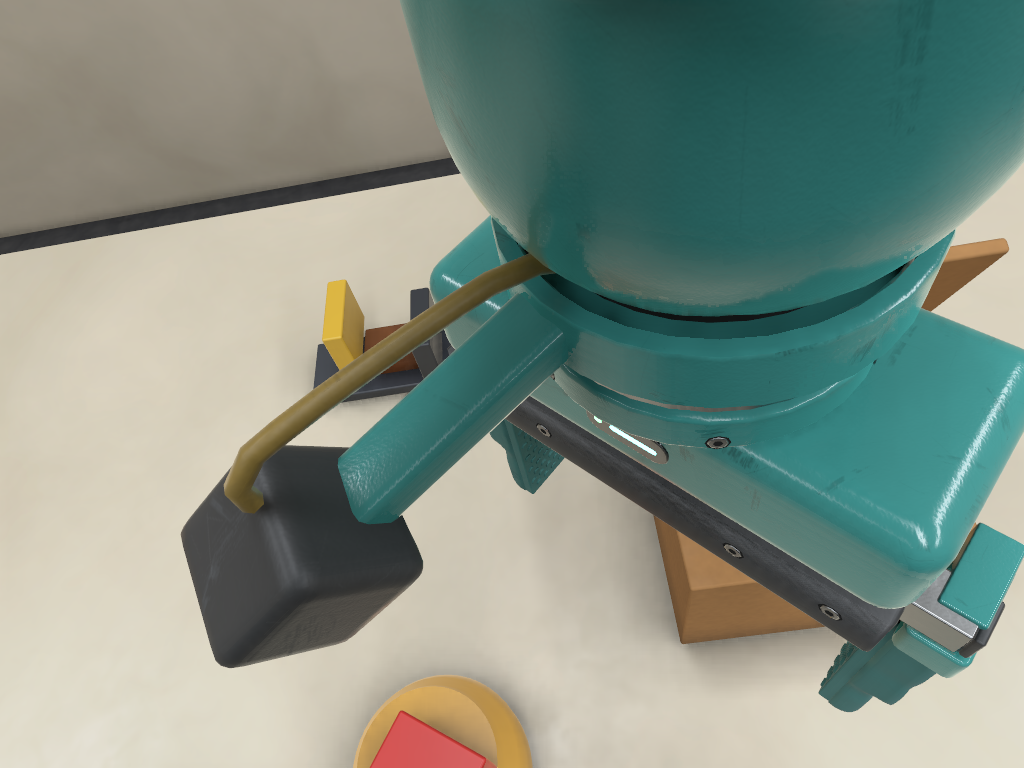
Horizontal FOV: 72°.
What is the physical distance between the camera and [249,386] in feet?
2.330

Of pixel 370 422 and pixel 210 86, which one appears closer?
pixel 370 422

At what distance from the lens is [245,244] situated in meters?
0.837

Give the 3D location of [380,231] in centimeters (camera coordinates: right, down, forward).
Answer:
(-15.2, -17.6, 81.5)

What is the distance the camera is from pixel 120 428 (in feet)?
2.309

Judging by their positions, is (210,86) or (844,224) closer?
(844,224)

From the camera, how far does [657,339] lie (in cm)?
9.4

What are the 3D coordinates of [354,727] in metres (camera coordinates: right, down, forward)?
(-0.114, 0.249, 0.511)

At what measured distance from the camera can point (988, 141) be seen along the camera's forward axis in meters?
0.064

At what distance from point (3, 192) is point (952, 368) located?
8.320 feet

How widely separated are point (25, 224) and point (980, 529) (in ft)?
8.532

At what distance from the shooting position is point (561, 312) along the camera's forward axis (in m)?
0.100

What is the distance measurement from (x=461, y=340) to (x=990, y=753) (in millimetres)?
488

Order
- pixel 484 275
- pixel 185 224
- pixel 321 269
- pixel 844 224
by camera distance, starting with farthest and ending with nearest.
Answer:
pixel 185 224 → pixel 321 269 → pixel 484 275 → pixel 844 224

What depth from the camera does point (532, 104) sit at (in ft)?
0.214

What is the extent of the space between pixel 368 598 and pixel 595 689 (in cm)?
44.9

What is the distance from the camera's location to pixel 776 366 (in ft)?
0.303

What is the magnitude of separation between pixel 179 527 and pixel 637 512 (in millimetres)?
403

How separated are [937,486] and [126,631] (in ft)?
2.084

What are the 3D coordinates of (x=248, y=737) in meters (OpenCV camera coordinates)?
(-0.193, 0.259, 0.518)

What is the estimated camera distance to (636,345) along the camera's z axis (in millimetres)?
94

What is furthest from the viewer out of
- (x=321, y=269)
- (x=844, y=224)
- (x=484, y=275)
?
(x=321, y=269)
